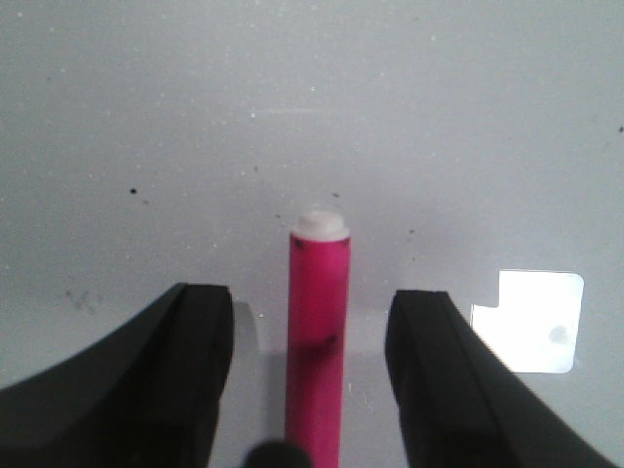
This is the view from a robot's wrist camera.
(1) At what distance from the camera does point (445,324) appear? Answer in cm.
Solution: 9.9 centimetres
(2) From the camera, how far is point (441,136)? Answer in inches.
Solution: 5.1 inches
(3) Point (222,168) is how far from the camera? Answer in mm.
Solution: 134 millimetres
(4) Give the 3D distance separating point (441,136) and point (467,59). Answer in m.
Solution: 0.021 metres
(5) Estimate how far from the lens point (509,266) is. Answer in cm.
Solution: 13.4 centimetres
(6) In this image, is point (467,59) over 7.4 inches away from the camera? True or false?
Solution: false
